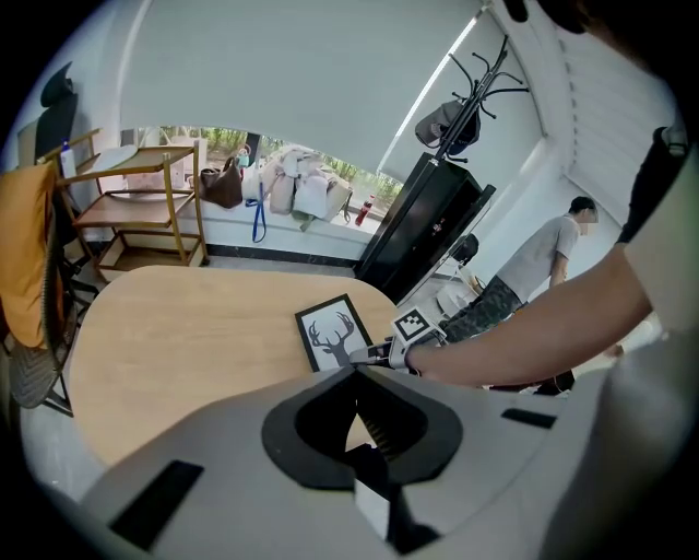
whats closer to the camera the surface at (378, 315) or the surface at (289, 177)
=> the surface at (378, 315)
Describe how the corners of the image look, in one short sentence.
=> The corners are dark, as the wide-angle lens gives the view a rounded edge.
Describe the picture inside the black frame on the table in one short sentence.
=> It shows a dark deer head with large antlers on a pale background.
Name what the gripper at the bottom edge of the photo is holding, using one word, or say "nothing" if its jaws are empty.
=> Nothing
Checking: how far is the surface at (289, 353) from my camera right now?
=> about 34.9 centimetres
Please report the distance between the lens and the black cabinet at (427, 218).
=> about 81.2 centimetres
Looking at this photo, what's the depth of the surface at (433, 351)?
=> about 25.5 centimetres
